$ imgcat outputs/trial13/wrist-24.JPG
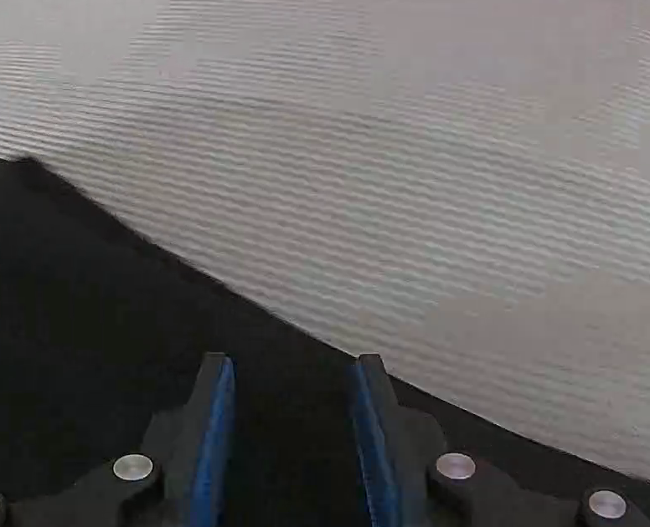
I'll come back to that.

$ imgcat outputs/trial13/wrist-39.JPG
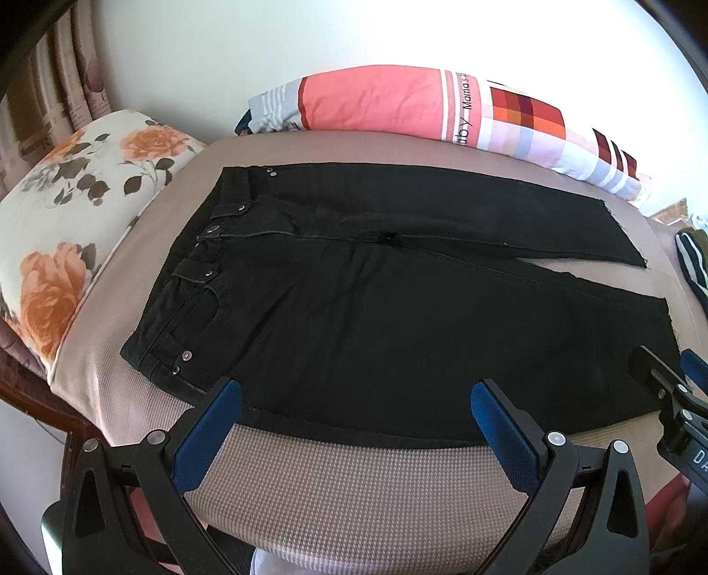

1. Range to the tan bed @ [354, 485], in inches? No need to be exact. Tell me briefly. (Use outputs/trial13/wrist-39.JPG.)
The tan bed @ [354, 485] is at a depth of 7 in.
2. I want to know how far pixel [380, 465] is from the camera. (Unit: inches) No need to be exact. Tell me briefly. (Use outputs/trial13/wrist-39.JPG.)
The picture puts pixel [380, 465] at a depth of 7 in.
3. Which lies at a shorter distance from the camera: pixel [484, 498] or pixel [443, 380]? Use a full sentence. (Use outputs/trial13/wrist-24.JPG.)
Looking at pixel [484, 498] and pixel [443, 380], the camera sits closer to pixel [484, 498].
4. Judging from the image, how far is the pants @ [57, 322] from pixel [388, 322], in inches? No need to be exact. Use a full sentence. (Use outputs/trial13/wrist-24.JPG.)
The distance separating the pants @ [57, 322] and pixel [388, 322] is roughly 4 in.
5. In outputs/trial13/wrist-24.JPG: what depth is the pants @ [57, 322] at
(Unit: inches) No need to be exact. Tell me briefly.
The pants @ [57, 322] lie at roughly 6 in from the camera.
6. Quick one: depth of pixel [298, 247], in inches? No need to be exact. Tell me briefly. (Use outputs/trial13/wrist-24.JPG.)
The picture puts pixel [298, 247] at a depth of 6 in.
